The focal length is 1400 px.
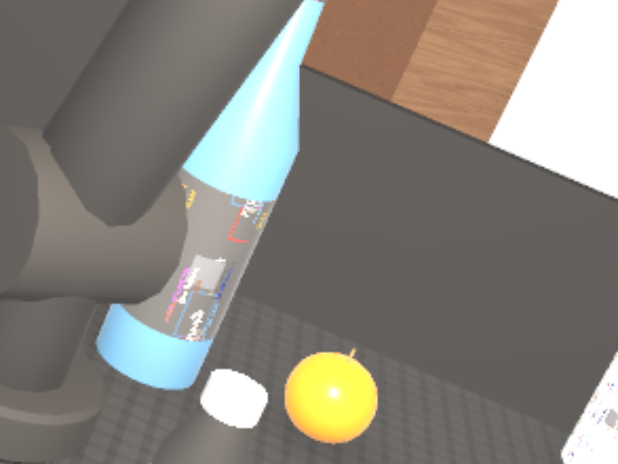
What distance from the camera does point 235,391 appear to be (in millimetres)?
662

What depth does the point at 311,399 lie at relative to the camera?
0.962 meters

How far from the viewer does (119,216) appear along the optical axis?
0.764 metres

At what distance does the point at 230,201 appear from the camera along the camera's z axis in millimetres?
914

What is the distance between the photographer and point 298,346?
3.705 ft

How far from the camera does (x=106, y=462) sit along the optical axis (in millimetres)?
841

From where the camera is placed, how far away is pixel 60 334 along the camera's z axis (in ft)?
2.615
